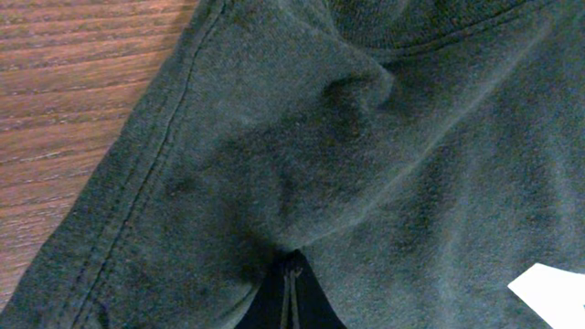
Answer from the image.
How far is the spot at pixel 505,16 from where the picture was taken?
10.3 cm

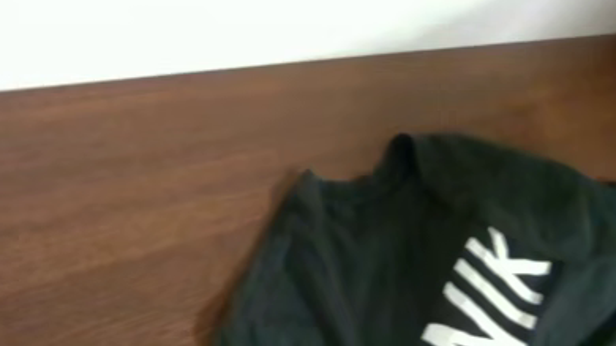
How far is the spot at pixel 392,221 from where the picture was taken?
43.2 cm

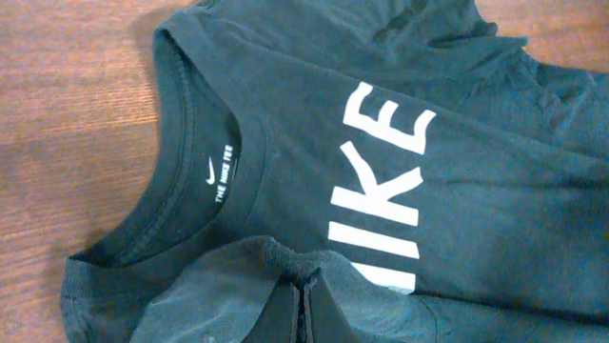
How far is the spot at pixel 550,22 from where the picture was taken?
39.7 cm

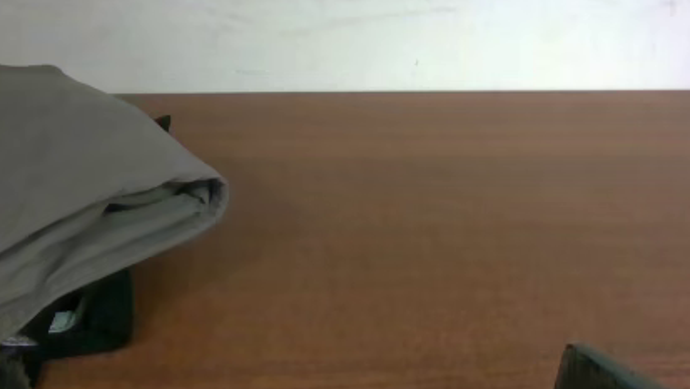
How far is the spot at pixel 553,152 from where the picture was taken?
52.6 cm

